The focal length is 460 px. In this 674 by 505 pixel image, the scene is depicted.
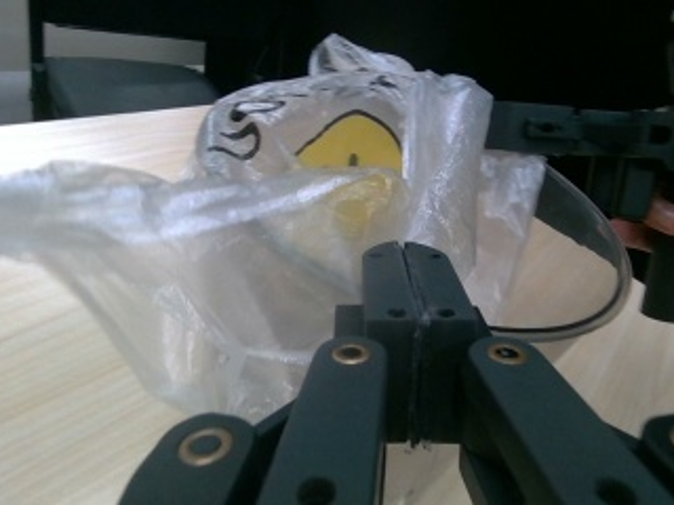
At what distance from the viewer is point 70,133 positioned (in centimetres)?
42.2

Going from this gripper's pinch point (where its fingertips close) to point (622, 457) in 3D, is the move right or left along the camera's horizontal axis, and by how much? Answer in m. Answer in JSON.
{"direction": "right", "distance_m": 0.017}

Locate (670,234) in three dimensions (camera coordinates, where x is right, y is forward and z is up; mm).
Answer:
(174, 229, 9)

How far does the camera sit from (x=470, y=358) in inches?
2.78

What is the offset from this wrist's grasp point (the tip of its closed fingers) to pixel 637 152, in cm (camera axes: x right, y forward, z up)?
(12.2, 8.7, 5.3)

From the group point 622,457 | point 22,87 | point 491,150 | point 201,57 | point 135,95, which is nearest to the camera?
point 622,457

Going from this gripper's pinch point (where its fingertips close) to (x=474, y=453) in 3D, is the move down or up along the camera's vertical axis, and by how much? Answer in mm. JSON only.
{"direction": "down", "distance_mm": 26}

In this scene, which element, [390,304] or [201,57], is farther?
[201,57]

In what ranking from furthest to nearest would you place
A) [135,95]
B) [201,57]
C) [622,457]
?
[201,57] → [135,95] → [622,457]

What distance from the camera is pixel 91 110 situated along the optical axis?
36.02 inches

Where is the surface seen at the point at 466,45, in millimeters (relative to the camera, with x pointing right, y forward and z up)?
(308, 1070, 493)

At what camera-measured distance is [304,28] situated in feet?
4.376

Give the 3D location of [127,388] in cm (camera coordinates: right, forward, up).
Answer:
(-11.1, 24.6, -7.2)

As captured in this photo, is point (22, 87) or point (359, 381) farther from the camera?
point (22, 87)

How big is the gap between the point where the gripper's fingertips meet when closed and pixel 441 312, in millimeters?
29

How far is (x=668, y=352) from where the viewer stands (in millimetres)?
401

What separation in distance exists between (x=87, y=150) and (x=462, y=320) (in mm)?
418

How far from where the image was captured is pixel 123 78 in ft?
3.460

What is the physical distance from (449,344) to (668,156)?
18.3 centimetres

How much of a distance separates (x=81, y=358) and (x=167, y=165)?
220mm

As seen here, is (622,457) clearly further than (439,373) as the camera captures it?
No

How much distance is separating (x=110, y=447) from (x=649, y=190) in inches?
11.39

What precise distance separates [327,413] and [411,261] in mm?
59

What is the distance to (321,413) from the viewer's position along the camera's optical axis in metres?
0.060

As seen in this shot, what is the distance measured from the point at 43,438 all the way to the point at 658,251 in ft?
1.074

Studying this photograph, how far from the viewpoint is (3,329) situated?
0.254 m

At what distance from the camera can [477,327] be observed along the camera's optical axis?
0.083 m
